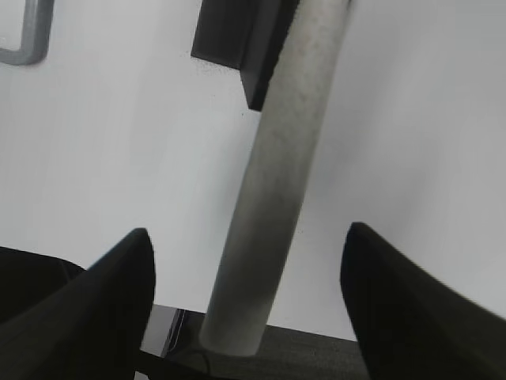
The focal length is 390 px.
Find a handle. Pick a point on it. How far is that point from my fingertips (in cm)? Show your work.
Where the fingertips would meet: pixel (250, 257), depth ≈ 12.1 cm
Handle: pixel (292, 142), depth ≈ 10.5 cm
Forward = object depth − fingertip depth = 10.5 − 12.1 = -1.6 cm
Right of the fingertips ≈ 1.2 cm
Down from the fingertips ≈ -3.5 cm
Distance = √(forward² + right² + down²) = √((-1.6)² + 1.2² + (-3.5)²) = 4.0 cm
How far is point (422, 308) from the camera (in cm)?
7.5
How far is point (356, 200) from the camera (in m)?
0.277
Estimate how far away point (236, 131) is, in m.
0.251
